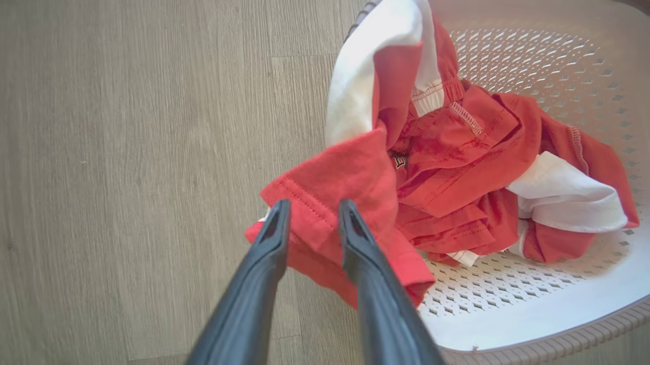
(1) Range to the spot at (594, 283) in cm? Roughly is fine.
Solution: 18 cm
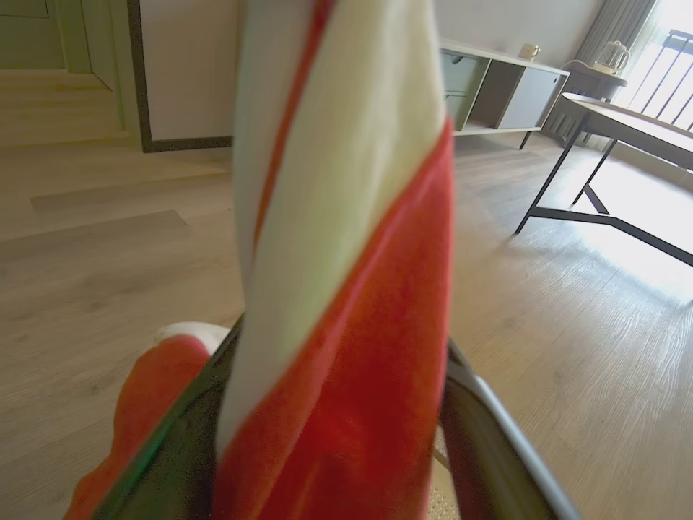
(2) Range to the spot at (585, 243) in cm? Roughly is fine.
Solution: 144 cm
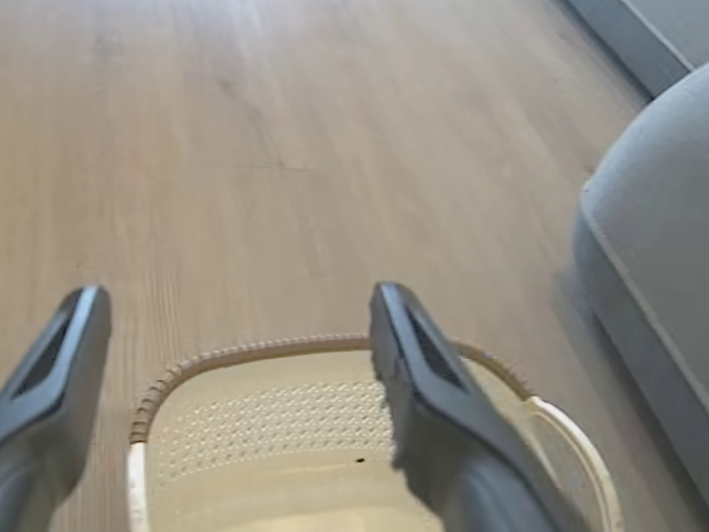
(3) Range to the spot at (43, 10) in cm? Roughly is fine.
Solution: 83 cm
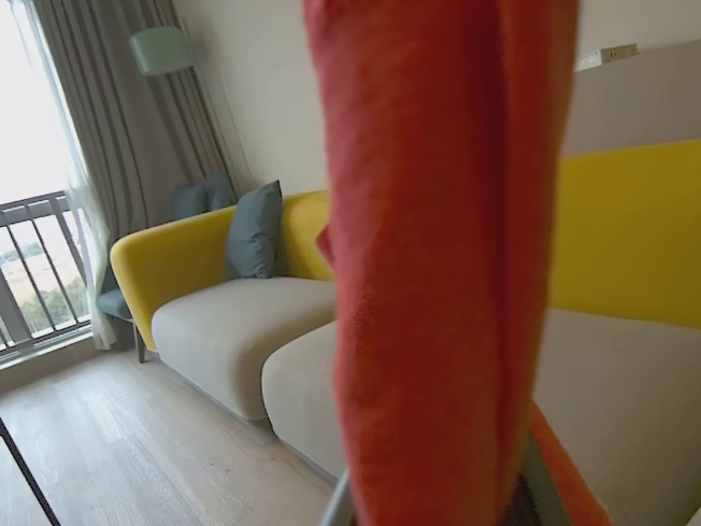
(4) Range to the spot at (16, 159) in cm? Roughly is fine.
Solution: 315 cm
